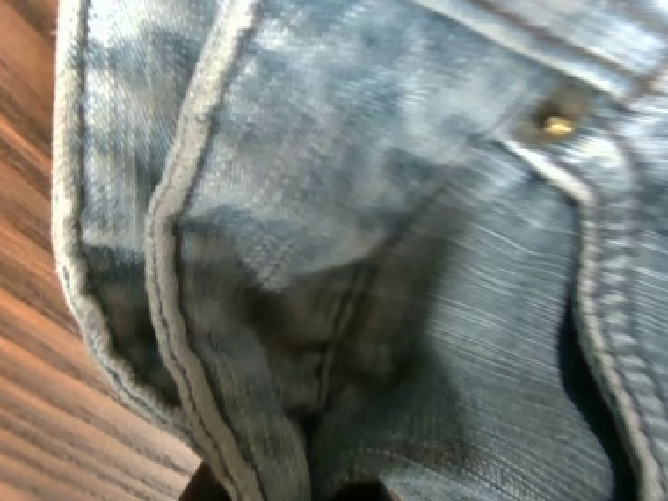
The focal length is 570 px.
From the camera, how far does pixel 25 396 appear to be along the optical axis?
98 millimetres

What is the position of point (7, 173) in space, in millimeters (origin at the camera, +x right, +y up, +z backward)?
(-45, 11, -75)

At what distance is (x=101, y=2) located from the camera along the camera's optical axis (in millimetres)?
65

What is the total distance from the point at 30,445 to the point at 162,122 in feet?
0.240

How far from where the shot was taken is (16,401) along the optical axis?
0.098 meters

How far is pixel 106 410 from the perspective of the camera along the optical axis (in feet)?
0.347

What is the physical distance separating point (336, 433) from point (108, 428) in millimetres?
47

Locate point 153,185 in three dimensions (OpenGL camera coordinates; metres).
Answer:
(-0.025, 0.009, -0.077)

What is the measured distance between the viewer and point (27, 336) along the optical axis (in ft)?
0.299

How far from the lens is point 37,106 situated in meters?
0.071

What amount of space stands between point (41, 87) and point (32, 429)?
2.66 inches

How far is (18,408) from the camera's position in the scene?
0.099m

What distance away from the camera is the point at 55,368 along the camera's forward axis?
96 mm

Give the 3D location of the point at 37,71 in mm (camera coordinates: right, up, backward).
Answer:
(-37, 22, -69)

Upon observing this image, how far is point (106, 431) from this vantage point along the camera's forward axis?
0.109 metres
